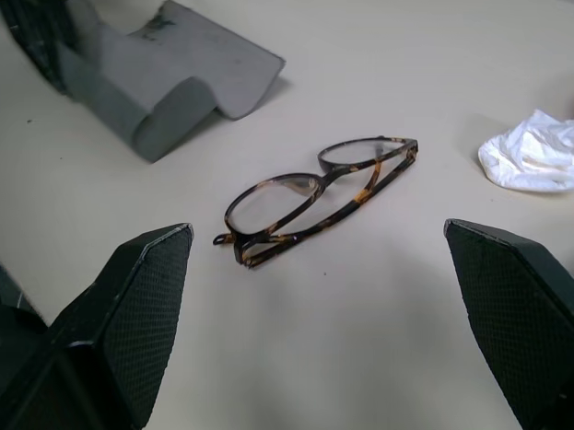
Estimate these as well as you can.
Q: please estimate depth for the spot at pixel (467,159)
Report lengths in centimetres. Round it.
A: The spot at pixel (467,159) sits about 23 centimetres away.
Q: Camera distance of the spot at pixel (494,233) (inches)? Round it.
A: That's 3 inches.
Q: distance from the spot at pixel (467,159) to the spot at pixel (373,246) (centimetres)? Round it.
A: Roughly 10 centimetres in a straight line.
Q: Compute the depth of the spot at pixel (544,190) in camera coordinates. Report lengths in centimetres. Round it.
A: About 21 centimetres from the camera.
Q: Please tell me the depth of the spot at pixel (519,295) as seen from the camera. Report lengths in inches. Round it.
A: It's roughly 3 inches from the lens.
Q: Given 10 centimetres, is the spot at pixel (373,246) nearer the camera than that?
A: no
